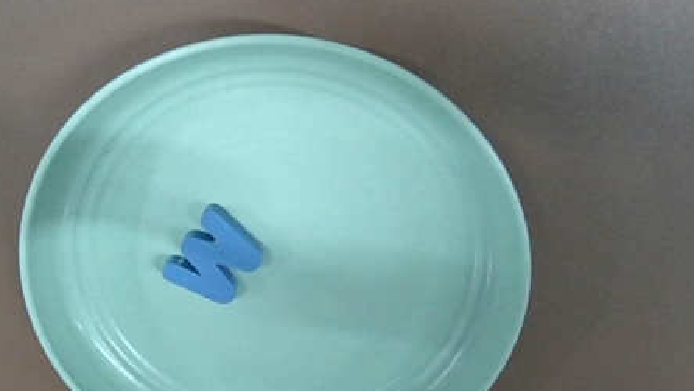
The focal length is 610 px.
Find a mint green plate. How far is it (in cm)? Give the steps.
Location: (444, 189)
Edges: (21, 260), (529, 260)
Span in the image = 529 - 21 = 508 px
True span ≈ 19.6 cm
Distance = focal length * true span / span in the image = 610 * 19.6 / 508 = 23.5 cm
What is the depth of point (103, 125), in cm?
22.5
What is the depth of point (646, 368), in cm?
27.9
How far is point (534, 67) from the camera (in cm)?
22.8
